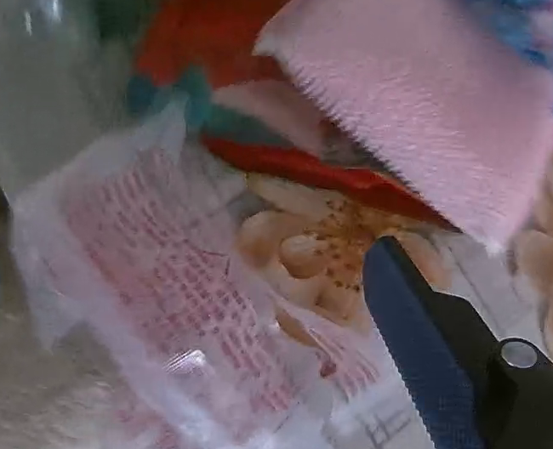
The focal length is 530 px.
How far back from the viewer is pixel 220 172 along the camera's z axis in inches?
6.26

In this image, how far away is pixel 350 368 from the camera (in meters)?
0.158

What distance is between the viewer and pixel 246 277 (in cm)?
15.4

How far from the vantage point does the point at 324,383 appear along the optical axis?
0.510ft

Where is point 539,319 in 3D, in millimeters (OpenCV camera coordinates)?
(100, 40, 179)

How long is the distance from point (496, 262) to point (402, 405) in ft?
0.197

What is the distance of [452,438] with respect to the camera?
0.079m

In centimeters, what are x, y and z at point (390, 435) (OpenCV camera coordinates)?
(3.8, 6.9, 15.8)

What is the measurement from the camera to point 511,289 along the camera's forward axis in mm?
178

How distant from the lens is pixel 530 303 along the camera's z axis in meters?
0.179

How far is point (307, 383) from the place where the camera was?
0.154 m

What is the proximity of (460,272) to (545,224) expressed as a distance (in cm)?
4.6

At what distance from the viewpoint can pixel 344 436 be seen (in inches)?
6.08

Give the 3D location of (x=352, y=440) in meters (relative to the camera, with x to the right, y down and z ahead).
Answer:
(0.026, 0.069, 0.155)

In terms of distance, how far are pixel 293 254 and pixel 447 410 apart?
82 mm
